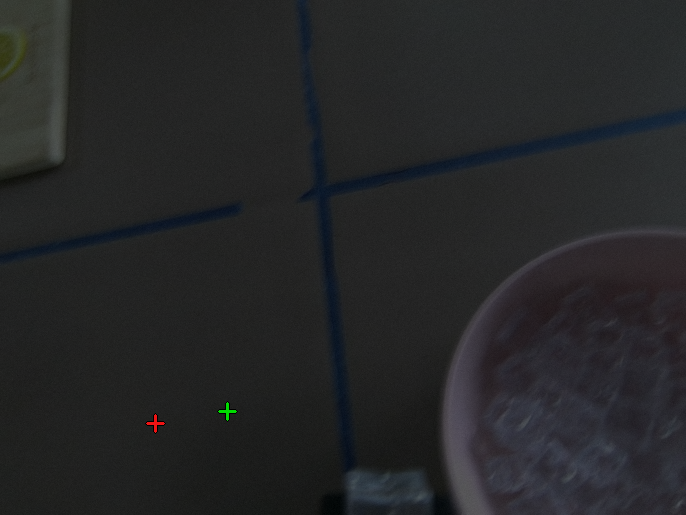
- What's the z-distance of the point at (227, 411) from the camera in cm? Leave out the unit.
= 39.4
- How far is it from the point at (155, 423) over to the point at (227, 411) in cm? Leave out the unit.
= 6.5
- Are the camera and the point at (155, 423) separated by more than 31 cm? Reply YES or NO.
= YES
